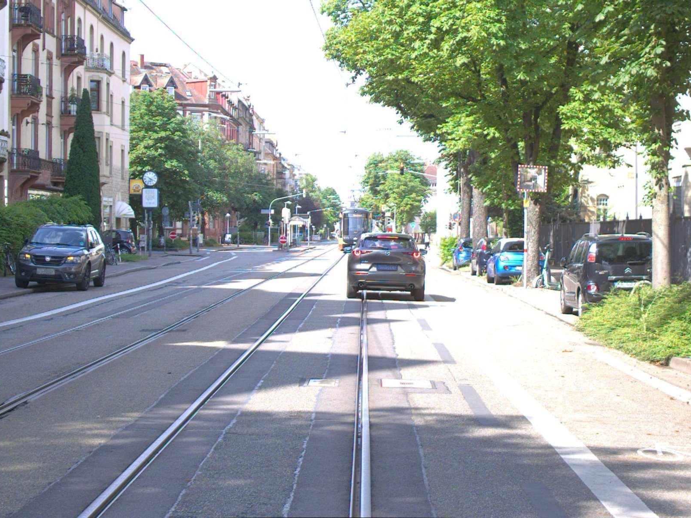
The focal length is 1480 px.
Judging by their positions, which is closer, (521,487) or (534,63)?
(521,487)

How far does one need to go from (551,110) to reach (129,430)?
32.3m

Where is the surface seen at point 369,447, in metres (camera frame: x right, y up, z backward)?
(0.18, -1.37, -10.84)

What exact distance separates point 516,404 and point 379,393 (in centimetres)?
134

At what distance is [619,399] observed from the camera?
569 inches

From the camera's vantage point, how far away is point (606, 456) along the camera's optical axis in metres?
10.5

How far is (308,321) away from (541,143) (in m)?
19.5

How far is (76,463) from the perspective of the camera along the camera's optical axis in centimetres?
973

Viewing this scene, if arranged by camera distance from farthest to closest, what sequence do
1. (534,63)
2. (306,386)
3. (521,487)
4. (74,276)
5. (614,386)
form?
(534,63) → (74,276) → (614,386) → (306,386) → (521,487)

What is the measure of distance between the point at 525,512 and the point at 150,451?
3.14 metres

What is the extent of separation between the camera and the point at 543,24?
1568 inches

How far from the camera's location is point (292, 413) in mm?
12600

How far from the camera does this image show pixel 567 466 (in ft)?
32.9

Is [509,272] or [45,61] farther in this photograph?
[45,61]

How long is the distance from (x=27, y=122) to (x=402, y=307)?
155 ft

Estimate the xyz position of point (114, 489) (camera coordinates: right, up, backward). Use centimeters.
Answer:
(-140, -138, -894)

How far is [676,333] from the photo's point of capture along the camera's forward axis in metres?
20.2

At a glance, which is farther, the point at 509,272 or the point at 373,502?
the point at 509,272

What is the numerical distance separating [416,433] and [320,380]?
3.86 meters

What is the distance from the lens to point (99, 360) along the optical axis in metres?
17.3

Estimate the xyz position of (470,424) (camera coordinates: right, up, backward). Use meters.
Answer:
(1.00, -1.32, -11.92)

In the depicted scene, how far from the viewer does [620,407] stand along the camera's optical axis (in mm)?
13938

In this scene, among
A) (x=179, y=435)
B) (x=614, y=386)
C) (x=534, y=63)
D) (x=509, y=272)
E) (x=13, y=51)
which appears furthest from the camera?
(x=13, y=51)
